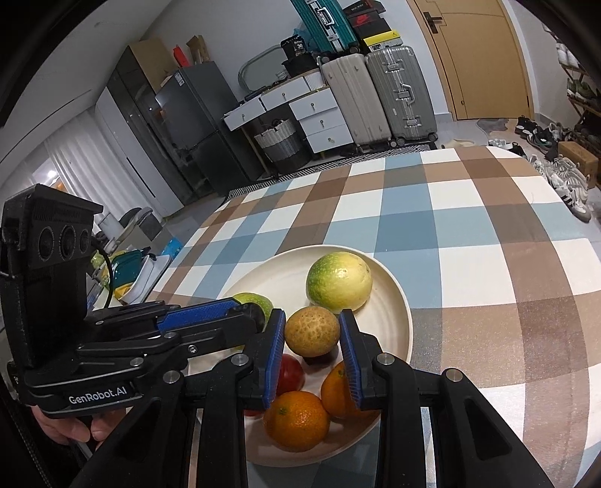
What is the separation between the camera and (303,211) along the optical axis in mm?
353

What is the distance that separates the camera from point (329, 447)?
0.331 ft

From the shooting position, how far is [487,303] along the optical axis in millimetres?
138

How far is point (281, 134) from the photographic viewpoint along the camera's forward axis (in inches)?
67.20

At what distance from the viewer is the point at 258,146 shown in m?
1.989

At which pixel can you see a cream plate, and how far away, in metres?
(394, 300), 0.159 metres

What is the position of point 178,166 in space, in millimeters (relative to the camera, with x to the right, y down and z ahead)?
(-1665, -1181, 2374)

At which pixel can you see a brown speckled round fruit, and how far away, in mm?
[311, 336], 108 mm

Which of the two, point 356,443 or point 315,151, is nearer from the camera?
point 356,443

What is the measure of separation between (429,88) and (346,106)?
881 millimetres

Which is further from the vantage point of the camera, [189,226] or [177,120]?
[189,226]

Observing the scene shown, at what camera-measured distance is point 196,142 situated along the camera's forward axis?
6.246ft

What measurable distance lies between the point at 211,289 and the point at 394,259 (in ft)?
0.810

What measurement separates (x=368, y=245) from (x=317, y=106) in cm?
165.9

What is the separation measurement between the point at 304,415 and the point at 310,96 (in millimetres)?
1833

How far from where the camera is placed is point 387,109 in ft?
4.309

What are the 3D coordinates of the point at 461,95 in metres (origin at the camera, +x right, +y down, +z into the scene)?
(1.330, -1.475, 1.325)

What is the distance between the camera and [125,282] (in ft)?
2.127

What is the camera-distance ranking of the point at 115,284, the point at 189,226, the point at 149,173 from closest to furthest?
the point at 115,284 → the point at 189,226 → the point at 149,173
